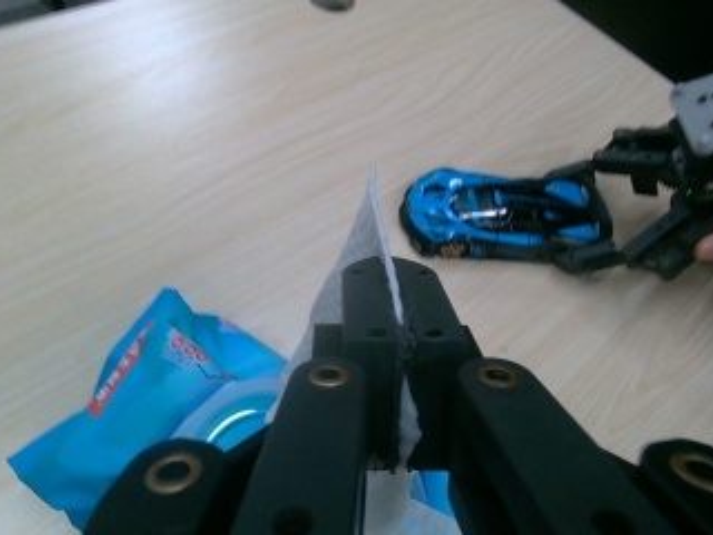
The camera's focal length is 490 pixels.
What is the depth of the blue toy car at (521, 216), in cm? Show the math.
True span: about 15.5 cm
Edges: (402, 219), (609, 215)
Span in pixels = sqrt((609 - 402)^2 + (219 - 215)^2) = 207 px
Depth = focal length * true span / span in pixels = 490 * 15.5 / 207 = 36.7 cm
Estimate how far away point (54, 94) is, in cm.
36.9
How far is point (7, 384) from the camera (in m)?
0.263
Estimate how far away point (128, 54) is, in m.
0.402
